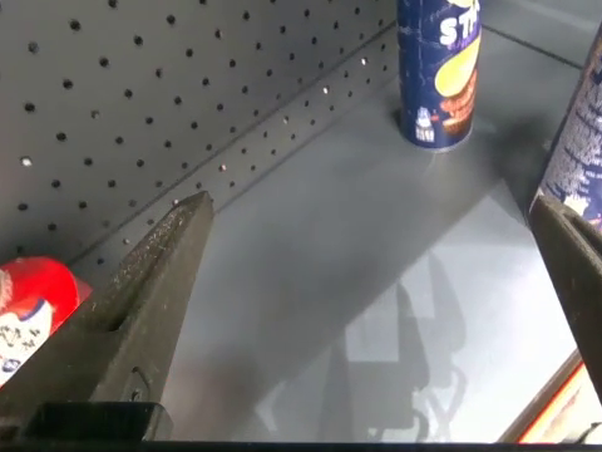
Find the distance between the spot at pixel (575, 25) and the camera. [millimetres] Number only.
426

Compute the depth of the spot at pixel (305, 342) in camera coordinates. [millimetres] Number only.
308

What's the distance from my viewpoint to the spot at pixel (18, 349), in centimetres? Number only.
23.8

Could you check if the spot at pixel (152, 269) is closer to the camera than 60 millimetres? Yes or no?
no

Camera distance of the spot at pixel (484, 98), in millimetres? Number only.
394

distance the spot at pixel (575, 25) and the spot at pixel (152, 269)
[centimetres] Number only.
52.1

